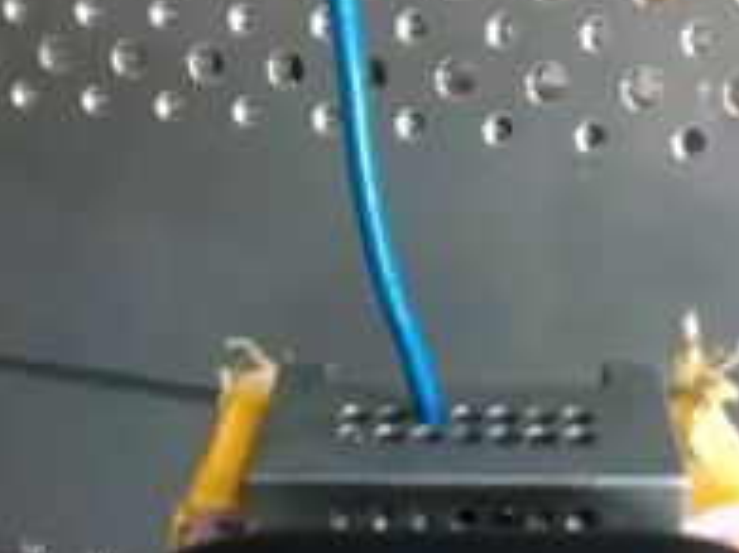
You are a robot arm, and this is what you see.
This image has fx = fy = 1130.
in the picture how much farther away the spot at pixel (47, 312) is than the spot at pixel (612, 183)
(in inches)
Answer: 2.5
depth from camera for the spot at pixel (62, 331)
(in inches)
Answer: 11.8
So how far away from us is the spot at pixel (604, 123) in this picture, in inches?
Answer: 9.2
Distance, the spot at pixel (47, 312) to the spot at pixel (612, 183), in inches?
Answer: 5.9
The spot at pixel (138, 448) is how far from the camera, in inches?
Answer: 11.7
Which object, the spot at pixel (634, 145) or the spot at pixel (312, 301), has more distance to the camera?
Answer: spot at pixel (312, 301)
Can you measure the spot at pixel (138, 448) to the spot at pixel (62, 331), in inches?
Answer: 1.4
